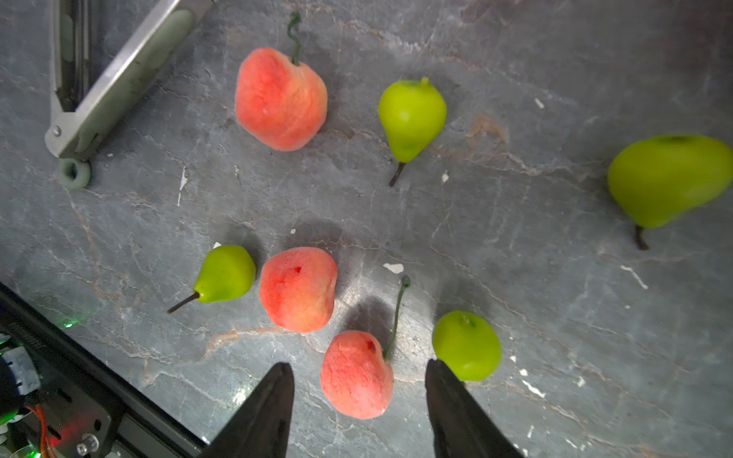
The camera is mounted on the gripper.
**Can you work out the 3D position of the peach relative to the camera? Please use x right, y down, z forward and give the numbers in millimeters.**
(-1, 66, 124)

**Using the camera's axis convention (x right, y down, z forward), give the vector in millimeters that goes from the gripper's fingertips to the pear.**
(52, 1, 26)

